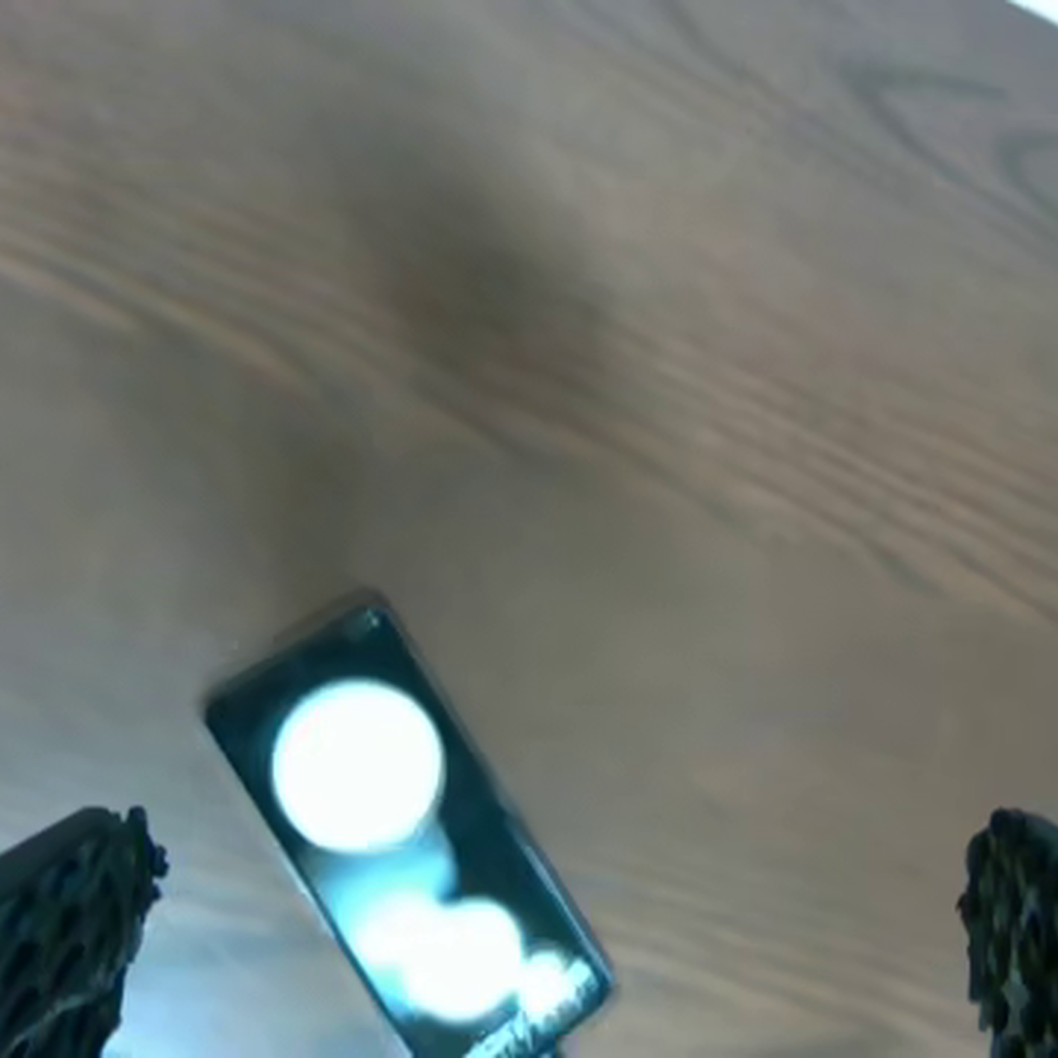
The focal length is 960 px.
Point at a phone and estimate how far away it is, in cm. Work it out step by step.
Pixel: (468, 941)
Endpoints: (318, 906), (500, 793)
Apparent size = √((500 − 318)² + (906 − 793)²) = 214 px
True size ≈ 7.0 cm
Depth = focal length × true size / apparent size = 960 × 7.0 / 214 = 31.4 cm
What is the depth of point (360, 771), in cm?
32.3
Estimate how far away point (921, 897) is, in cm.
38.5
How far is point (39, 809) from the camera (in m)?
0.299
